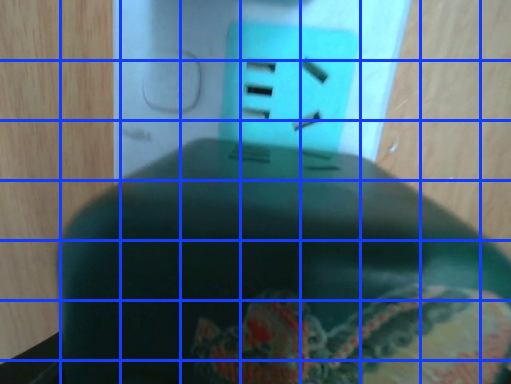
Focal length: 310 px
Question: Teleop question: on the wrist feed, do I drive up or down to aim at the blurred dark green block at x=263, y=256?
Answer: up

